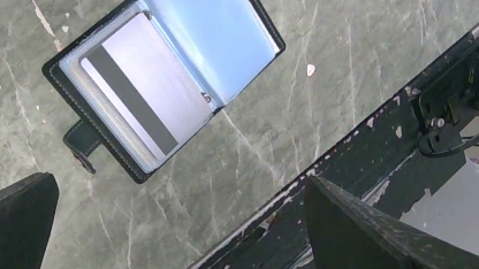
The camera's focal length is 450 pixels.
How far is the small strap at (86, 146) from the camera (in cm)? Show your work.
Physical size ≈ 2.1 cm
Opposite edges: (75, 156), (100, 136)
Size in pixels = √((100 − 75)² + (156 − 136)²) = 32 px
Depth = focal length × physical size ÷ size in pixels = 450 × 2.1 ÷ 32 = 29.5 cm
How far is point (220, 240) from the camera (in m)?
0.355
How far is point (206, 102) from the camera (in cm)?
32.5
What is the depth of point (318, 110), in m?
0.389
